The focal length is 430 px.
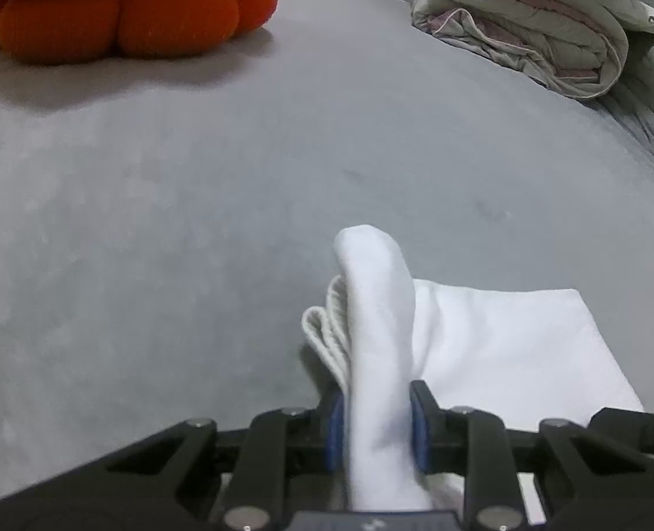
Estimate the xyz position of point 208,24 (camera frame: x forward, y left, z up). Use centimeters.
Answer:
(32.4, 10.5, 20.6)

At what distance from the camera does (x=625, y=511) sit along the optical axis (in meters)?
0.048

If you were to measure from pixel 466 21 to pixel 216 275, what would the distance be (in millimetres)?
827

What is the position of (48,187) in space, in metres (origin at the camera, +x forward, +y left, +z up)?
(0.180, 0.137, 0.040)

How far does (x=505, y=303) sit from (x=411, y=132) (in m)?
0.188

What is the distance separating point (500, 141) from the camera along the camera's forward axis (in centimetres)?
39.9

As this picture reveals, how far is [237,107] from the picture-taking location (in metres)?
0.287

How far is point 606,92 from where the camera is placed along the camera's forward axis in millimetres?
836

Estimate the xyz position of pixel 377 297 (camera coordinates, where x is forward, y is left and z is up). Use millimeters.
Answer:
(155, -18, -11)

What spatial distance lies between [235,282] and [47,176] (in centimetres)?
11.9

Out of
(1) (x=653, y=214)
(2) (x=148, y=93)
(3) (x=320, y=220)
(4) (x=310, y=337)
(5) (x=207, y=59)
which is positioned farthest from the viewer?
(1) (x=653, y=214)

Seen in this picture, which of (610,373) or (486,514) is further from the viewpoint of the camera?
(610,373)

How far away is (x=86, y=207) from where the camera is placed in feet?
0.583

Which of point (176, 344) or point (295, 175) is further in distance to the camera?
point (295, 175)

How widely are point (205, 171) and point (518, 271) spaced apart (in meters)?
0.184

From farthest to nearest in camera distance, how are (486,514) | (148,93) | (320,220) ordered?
1. (148,93)
2. (320,220)
3. (486,514)

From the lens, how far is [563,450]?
0.237 ft

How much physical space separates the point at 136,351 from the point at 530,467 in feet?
0.408

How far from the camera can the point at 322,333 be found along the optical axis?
0.517 feet

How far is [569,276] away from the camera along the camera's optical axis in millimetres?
254

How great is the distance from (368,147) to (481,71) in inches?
19.20

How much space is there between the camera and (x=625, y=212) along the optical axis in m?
0.389

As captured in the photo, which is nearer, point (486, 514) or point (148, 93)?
point (486, 514)
